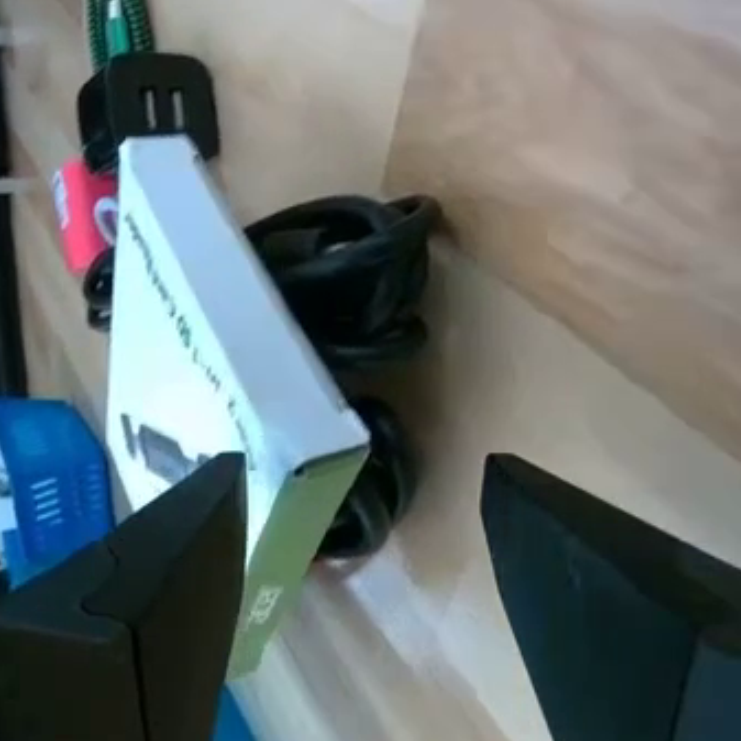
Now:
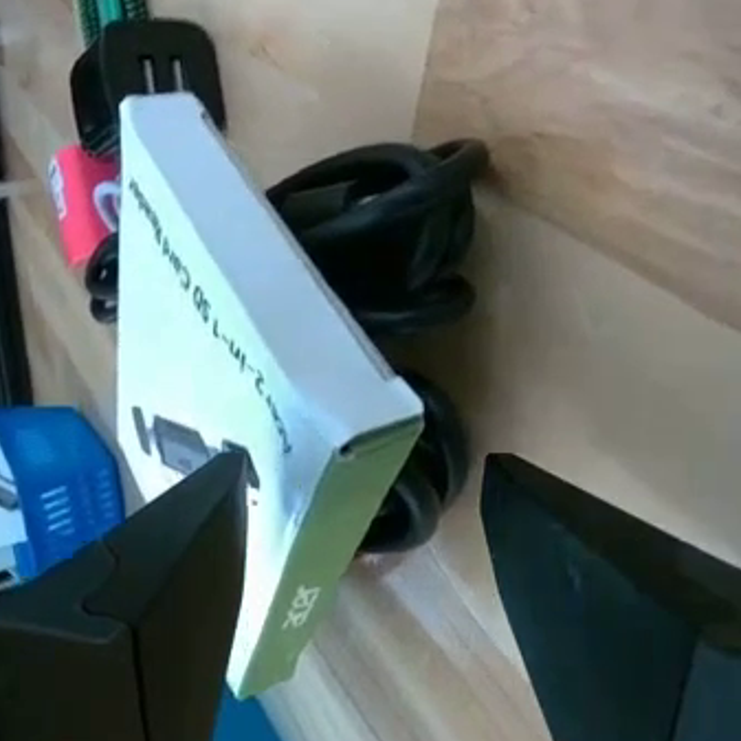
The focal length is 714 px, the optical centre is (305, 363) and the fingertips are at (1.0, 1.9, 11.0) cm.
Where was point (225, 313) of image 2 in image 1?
[204, 342]
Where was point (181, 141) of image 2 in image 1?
[174, 183]
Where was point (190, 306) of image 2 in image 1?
[174, 332]
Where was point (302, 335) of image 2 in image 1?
[267, 367]
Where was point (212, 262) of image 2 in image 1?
[194, 298]
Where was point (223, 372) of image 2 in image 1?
[200, 392]
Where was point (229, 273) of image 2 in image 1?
[208, 310]
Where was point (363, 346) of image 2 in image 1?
[321, 380]
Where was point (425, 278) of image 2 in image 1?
[383, 318]
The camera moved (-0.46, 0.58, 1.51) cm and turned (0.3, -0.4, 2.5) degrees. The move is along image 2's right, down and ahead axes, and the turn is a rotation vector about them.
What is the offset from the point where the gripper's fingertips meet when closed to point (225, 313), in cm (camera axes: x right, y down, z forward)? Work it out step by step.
Same point in image 1: (204, 342)
Lens distortion: small
Corrected for the turn = (204, 342) rotated by (-0.3, 0.4, -2.5) degrees = (208, 350)
Parallax in y = 350 - 313 = 37 px
Pixels from centre = 350 - 363 = -13 px
Depth = (focal length · move down - pixels from centre · move ahead) / parallax = (714 · 0.58 - (-13) · 1.51) / 37 = (414.12 - (-19.63)) / 37 = 433.75 / 37 = 11.7 cm
Right of the camera = (x - centre x) · depth / focal length = (225 - 305) · 11.7 / 714 = -1.3 cm
Down from the camera = (y - centre y) · depth / focal length = (313 - 363) · 11.7 / 714 = -0.8 cm
Offset = (right, down, depth) - fingertips = (-1.3, -0.8, 11.7) - (1.0, 1.9, 11.0) = (-2.3, -2.7, 0.7) cm
Between the fingers? no
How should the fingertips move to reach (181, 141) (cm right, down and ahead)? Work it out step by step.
Same point in image 1: (174, 183)
Lens distortion: small
Corrected for the turn = (174, 183) rotated by (-0.3, 0.4, -2.5) degrees = (172, 193)
Parallax in y = 193 - 141 = 52 px
Pixels from centre = 193 - 363 = -170 px
Depth = (focal length · move down - pixels from centre · move ahead) / parallax = (714 · 0.58 - (-170) · 1.51) / 52 = (414.12 - (-256.7)) / 52 = 670.82 / 52 = 12.9 cm
Right of the camera = (x - centre x) · depth / focal length = (181 - 305) · 12.9 / 714 = -2.2 cm
Down from the camera = (y - centre y) · depth / focal length = (141 - 363) · 12.9 / 714 = -4.0 cm
Offset = (right, down, depth) - fingertips = (-2.2, -4.0, 12.9) - (1.0, 1.9, 11.0) = (-3.2, -5.9, 1.9) cm
Between the fingers? no
